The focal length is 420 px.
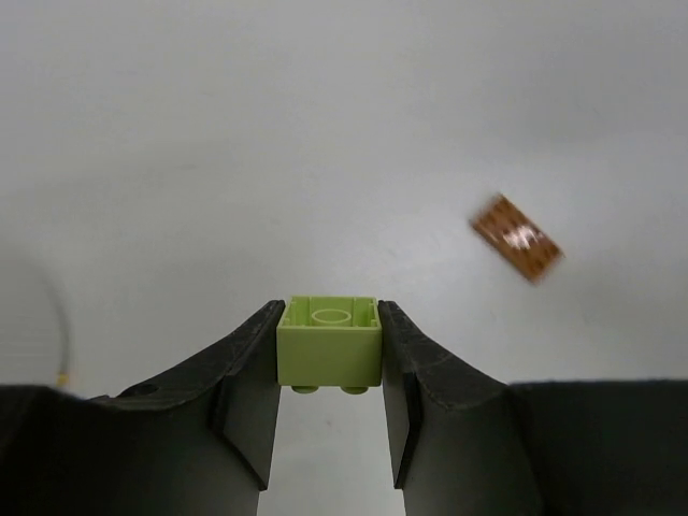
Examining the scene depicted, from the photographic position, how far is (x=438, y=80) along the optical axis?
0.342m

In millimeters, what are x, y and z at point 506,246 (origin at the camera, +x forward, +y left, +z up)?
(303, -115, 13)

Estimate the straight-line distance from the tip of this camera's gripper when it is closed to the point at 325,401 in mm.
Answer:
155

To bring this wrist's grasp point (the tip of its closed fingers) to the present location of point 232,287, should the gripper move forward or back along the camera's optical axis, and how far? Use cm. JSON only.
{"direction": "forward", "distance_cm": 15.2}

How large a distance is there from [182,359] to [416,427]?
0.257 metres

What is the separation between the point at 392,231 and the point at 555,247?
4.66 inches

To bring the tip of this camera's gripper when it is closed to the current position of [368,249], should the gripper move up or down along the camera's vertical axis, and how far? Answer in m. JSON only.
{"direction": "up", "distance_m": 0.027}

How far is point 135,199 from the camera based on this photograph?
317 millimetres

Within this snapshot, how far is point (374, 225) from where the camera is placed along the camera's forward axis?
313 millimetres

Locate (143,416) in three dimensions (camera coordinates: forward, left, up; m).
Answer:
(0.046, 0.022, -0.017)

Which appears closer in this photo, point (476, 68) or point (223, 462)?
point (223, 462)

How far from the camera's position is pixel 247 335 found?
0.108m

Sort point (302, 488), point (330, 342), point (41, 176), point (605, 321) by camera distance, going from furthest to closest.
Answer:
point (41, 176) > point (605, 321) > point (302, 488) > point (330, 342)

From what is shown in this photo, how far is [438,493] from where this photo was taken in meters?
0.065

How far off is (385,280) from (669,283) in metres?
0.208

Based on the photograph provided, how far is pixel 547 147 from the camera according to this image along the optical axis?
32.9 centimetres

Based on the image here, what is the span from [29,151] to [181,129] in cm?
11.9

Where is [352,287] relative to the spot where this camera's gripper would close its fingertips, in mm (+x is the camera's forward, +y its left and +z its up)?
(152, -9, -1)

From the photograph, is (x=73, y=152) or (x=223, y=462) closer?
(x=223, y=462)

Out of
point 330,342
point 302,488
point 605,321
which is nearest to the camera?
point 330,342

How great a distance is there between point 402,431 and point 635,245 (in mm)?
310

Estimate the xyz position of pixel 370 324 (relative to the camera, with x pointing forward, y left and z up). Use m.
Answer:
(0.131, -0.007, -0.019)

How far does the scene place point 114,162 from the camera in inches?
12.73

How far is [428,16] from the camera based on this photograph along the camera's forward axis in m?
0.357

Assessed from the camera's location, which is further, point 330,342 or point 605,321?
point 605,321

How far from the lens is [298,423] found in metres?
0.280

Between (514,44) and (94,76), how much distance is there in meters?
0.350
